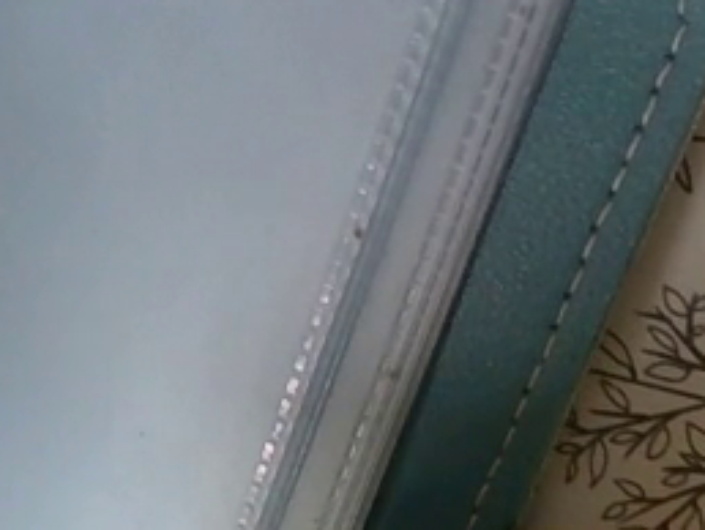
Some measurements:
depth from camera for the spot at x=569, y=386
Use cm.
8.9

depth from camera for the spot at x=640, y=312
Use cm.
8.9

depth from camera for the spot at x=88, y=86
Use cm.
9.9

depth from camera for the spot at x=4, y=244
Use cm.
10.5

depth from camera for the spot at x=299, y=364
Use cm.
9.3

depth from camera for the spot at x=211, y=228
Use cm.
9.5

